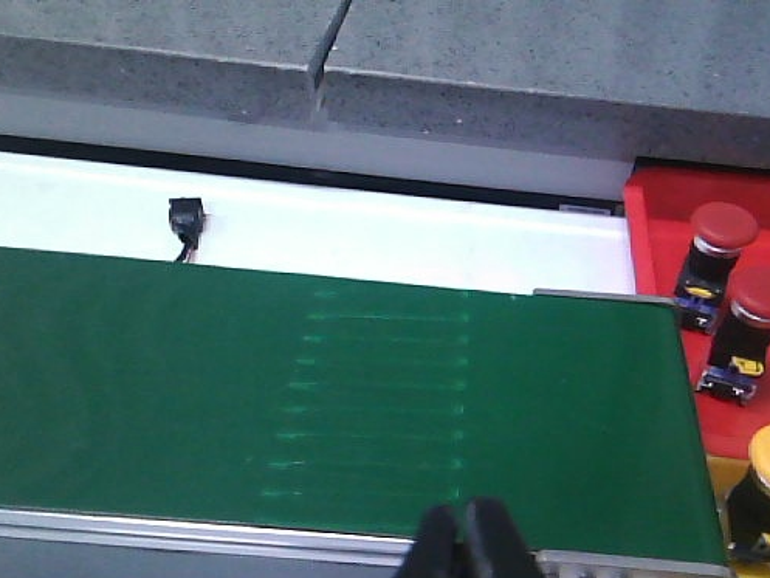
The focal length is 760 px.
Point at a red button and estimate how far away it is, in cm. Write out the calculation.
Pixel: (727, 225)
Endpoints: (693, 215), (756, 236)
Apparent size = sqrt((756 - 693)^2 + (236 - 215)^2) = 66 px
Real size ≈ 3.6 cm
Distance = focal length * real size / apparent size = 760 * 3.6 / 66 = 41.5 cm
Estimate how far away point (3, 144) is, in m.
0.57
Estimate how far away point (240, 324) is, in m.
0.37
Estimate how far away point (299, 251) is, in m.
0.51
